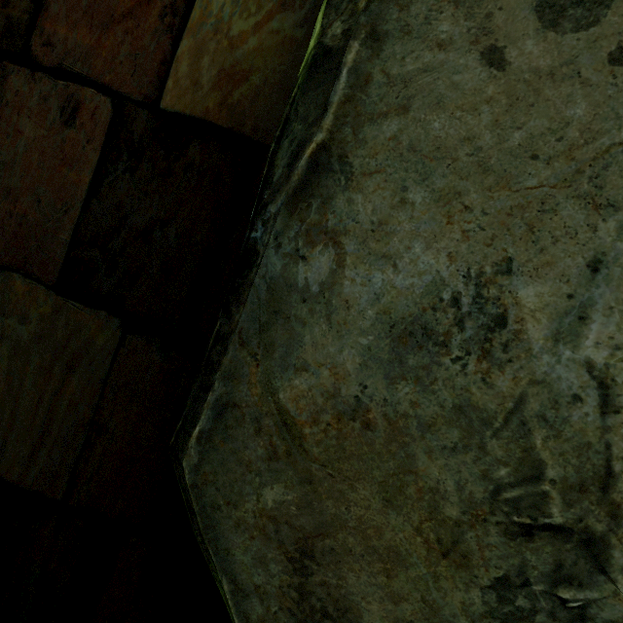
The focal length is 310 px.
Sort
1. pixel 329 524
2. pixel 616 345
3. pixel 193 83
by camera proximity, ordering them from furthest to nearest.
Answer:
pixel 193 83, pixel 329 524, pixel 616 345

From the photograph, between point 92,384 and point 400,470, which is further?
point 92,384

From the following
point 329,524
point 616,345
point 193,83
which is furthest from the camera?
point 193,83

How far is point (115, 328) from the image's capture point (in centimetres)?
177

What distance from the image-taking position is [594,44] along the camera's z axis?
0.88 meters

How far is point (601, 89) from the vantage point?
87 centimetres

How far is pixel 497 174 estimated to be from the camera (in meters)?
0.92

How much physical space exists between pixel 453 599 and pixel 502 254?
107cm

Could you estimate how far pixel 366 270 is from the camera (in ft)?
3.34

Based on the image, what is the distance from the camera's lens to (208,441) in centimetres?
117

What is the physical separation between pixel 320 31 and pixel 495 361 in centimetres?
126

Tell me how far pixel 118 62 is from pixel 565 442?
2.60 meters

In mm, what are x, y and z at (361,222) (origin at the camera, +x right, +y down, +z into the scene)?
(164, -291, 1019)

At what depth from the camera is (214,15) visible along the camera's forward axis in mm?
1659

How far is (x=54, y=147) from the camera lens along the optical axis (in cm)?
174

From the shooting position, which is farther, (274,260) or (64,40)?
(64,40)

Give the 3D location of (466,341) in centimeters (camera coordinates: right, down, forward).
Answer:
(47, 9, 94)

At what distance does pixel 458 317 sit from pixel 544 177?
46 cm

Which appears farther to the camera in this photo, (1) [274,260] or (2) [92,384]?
(2) [92,384]

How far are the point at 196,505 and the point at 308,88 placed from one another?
1579 millimetres

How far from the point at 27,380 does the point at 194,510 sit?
141 cm

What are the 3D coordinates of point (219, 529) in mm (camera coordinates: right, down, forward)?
(-337, 797, 1142)

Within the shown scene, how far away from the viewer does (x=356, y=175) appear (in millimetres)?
1020
